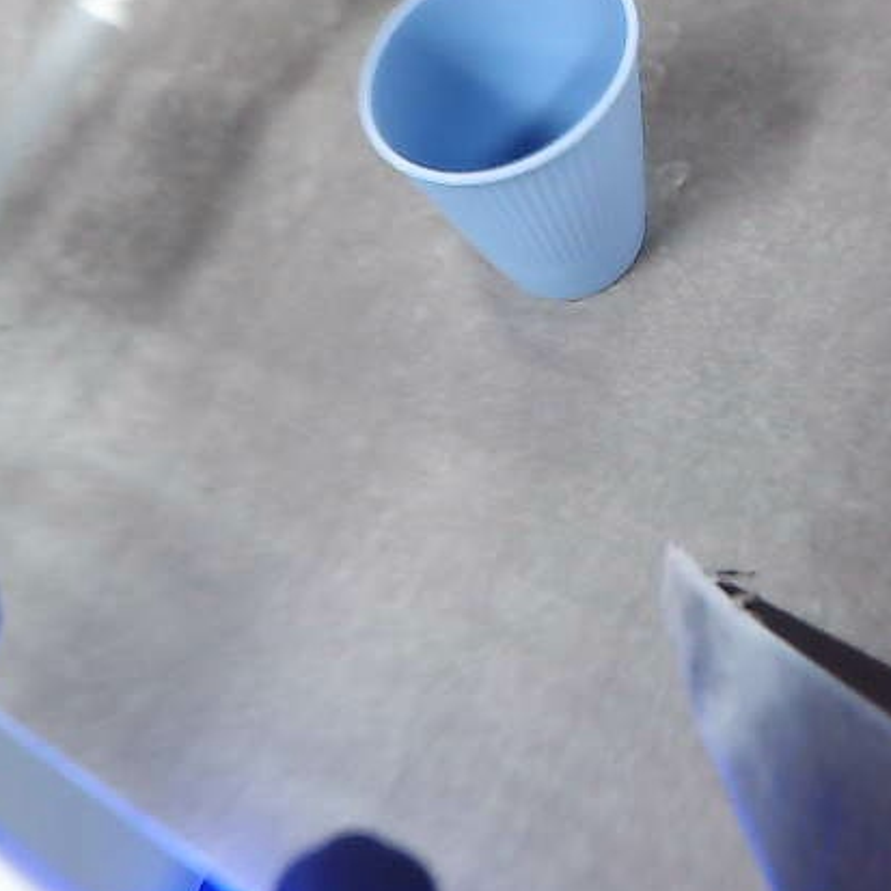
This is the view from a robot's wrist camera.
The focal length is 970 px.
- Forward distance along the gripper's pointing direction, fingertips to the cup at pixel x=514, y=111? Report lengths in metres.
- 0.249 metres
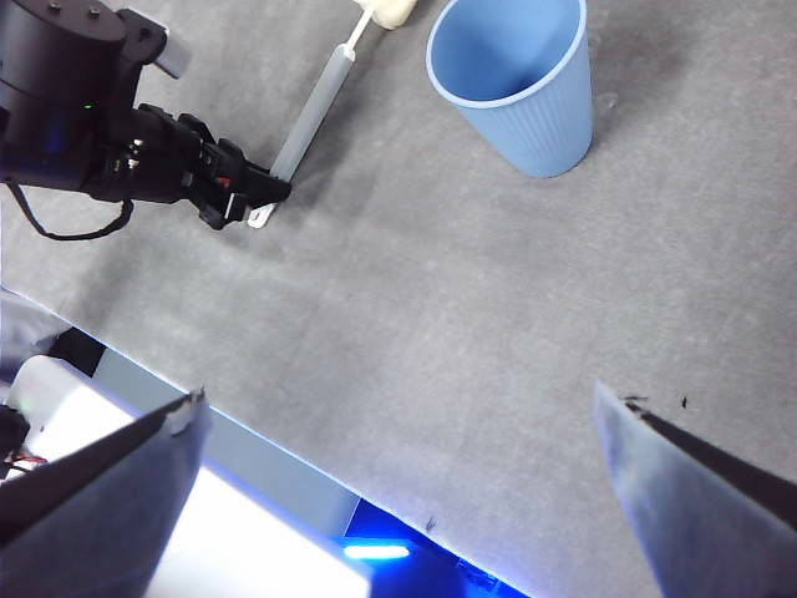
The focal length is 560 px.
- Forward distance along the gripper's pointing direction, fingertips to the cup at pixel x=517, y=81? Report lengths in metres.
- 0.272 metres
